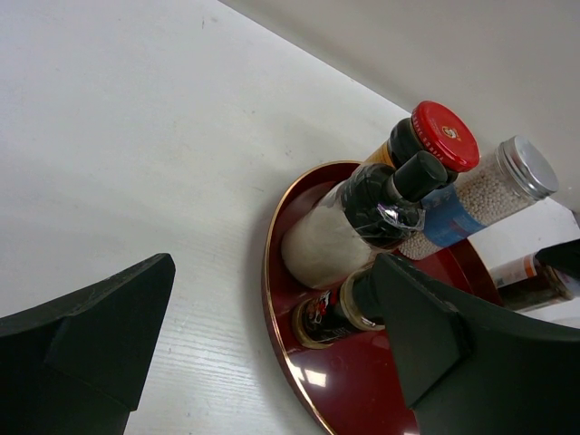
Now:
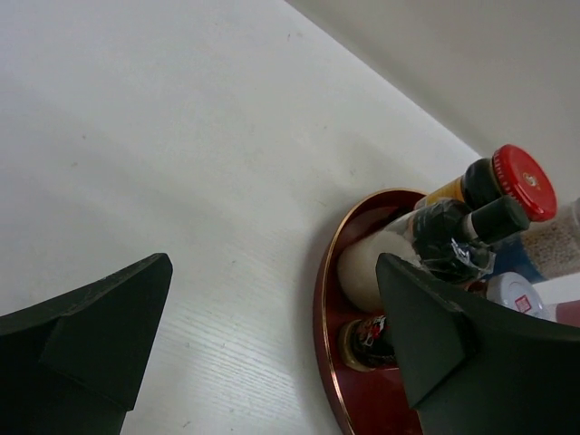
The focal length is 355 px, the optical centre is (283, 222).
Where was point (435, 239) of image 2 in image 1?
[362, 206]
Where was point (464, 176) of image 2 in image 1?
[389, 139]
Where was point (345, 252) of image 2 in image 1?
[287, 235]
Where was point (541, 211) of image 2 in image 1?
[464, 161]
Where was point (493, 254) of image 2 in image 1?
[422, 211]
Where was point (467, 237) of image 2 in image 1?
[393, 199]
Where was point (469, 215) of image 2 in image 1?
[391, 176]
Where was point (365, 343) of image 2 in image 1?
[315, 320]
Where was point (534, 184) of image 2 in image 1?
[454, 136]
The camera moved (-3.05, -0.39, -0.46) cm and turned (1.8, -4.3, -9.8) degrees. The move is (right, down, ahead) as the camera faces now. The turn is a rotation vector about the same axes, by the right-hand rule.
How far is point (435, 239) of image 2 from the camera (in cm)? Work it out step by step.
Same point in image 1: (362, 206)
Lens distortion: small
Corrected for the turn = (362, 206) rotated by (-1.8, 4.3, 9.8) degrees = (391, 233)
Parallax in x = 391 − 435 = -44 px
Pixels from centre = 391 − 283 = 108 px
Depth = (focal length × move right − pixels from centre × move ahead) ÷ parallax = (355 × (-3.05) − 108 × (-0.46)) ÷ (-44) = (-1082.75 − (-49.68)) ÷ (-44) = -1033.07 ÷ (-44) = 23.5 cm
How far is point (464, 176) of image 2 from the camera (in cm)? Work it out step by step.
Same point in image 1: (389, 139)
Lens distortion: small
Corrected for the turn = (389, 139) rotated by (-1.8, 4.3, 9.8) degrees = (430, 170)
Parallax in x = 430 − 464 = -34 px
Pixels from centre = 430 − 283 = 147 px
Depth = (focal length × move right − pixels from centre × move ahead) ÷ parallax = (355 × (-3.05) − 147 × (-0.46)) ÷ (-34) = (-1082.75 − (-67.62)) ÷ (-34) = -1015.13 ÷ (-34) = 29.9 cm
